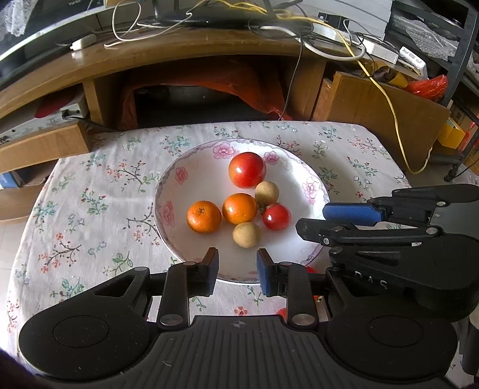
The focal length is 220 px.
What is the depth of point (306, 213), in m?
0.24
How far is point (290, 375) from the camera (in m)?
0.04
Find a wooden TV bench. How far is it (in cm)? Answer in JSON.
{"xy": [180, 51], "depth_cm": 25.3}
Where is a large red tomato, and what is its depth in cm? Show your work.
Pixel: (247, 170)
Endpoints: (228, 172), (266, 168)
Span in pixels = √((266 - 228)² + (172 - 168)²) = 38 px
Actual span ≈ 4.3 cm
Distance = focal length × actual span / span in pixels = 220 × 4.3 / 38 = 24.9 cm
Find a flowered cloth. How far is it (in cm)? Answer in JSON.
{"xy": [90, 194], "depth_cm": 24.9}
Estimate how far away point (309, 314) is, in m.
0.06
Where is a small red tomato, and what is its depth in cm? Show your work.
Pixel: (276, 216)
Endpoints: (263, 223), (289, 210)
Span in pixels = √((289 - 263)² + (223 - 210)²) = 29 px
Actual span ≈ 3.0 cm
Distance = focal length × actual span / span in pixels = 220 × 3.0 / 29 = 22.8 cm
